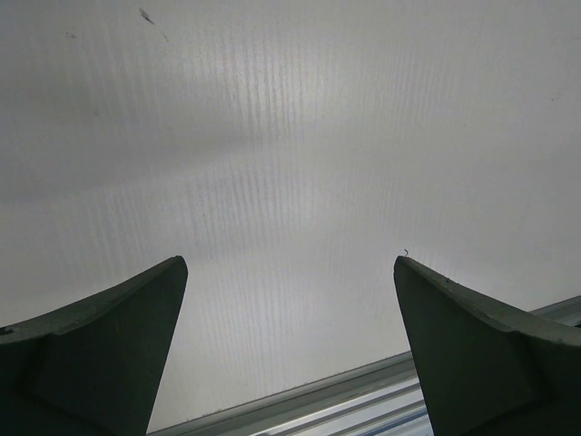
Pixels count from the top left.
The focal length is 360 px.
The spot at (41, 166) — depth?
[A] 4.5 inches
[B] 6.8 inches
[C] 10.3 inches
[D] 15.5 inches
B
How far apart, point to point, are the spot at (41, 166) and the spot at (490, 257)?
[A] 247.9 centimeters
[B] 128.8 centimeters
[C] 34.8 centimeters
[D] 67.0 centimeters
C
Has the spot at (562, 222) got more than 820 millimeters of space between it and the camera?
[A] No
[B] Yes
A
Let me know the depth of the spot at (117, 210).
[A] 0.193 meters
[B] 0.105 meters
A
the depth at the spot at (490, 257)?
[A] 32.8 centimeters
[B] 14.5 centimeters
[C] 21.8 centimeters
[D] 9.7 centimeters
A
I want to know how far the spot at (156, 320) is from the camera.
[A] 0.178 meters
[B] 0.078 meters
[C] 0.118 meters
C
